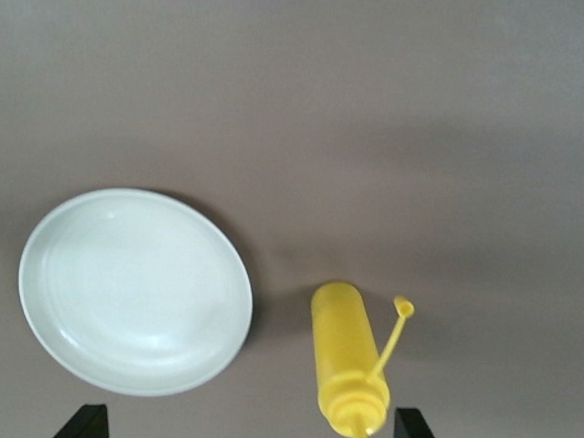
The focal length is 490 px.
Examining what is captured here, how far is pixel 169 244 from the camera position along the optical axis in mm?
423

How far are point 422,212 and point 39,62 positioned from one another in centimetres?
33.2

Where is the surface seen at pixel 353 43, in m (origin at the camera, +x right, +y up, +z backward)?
(0.047, 0.134, -0.379)

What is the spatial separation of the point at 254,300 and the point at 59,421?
0.249m

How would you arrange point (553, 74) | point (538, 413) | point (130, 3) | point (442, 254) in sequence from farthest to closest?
point (538, 413)
point (442, 254)
point (553, 74)
point (130, 3)

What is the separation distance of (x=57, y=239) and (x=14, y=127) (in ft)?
0.316

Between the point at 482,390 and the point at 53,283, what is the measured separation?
1.397 feet

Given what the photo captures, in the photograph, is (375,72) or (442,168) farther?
(442,168)

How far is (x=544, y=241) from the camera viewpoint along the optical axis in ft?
1.427

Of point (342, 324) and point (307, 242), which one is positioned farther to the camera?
point (307, 242)

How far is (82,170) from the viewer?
15.97 inches

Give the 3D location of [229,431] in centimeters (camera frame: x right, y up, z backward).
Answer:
(-6.5, -22.2, -49.8)

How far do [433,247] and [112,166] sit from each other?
285 mm

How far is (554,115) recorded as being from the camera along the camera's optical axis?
0.400 metres

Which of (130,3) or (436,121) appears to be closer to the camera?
(130,3)

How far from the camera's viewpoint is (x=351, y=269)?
0.440m

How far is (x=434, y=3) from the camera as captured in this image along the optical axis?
371mm

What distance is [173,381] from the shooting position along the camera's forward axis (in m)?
0.452

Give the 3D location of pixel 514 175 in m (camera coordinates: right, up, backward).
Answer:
(0.189, 0.037, -0.415)

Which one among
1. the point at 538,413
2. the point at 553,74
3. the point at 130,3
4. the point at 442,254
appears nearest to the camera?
the point at 130,3

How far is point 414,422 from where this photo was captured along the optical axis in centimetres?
13.1

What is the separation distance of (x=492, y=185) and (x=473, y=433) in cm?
27.1

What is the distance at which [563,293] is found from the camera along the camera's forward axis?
1.486ft
